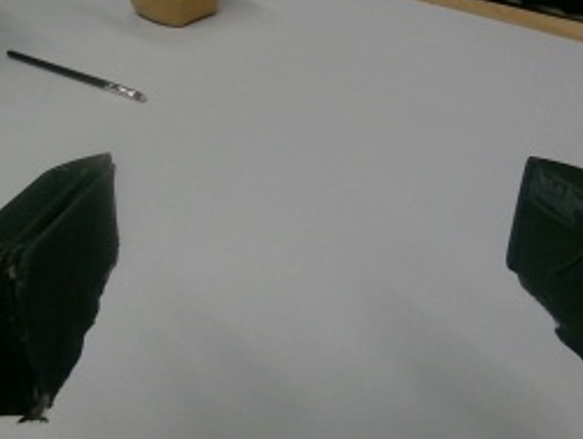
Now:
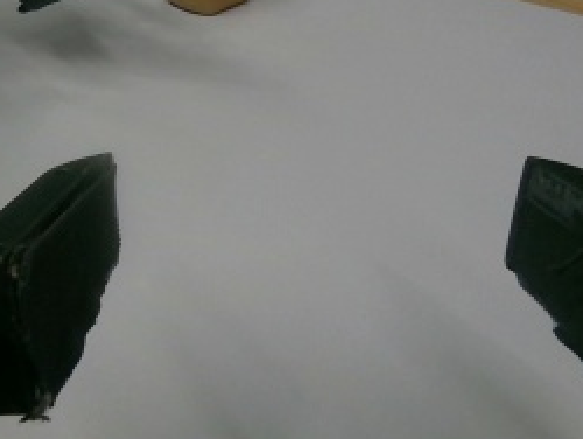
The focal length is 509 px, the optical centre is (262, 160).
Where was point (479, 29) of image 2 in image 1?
[439, 42]
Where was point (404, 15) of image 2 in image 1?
[368, 28]
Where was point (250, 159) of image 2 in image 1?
[217, 169]
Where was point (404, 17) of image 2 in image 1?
[368, 30]
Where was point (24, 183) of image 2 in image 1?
out of view
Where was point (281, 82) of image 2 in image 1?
[248, 93]
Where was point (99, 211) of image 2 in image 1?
on the gripper
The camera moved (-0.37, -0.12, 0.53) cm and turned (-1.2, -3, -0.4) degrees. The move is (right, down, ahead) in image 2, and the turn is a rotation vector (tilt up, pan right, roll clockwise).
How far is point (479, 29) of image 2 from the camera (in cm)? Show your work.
Same point in image 1: (439, 42)
Lens distortion: small
Without the rotation = (439, 42) rotated by (1.2, 3, 0.4) degrees = (471, 30)
Disparity in x = 471 - 479 = -8 px, too small to triangulate
Depth ≈ 39.3 cm
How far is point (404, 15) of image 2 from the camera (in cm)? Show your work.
Same point in image 1: (368, 28)
Lens distortion: small
Without the rotation = (368, 28) rotated by (1.2, 3, 0.4) degrees = (398, 16)
Disparity in x = 398 - 404 = -6 px, too small to triangulate
Depth ≈ 42.1 cm
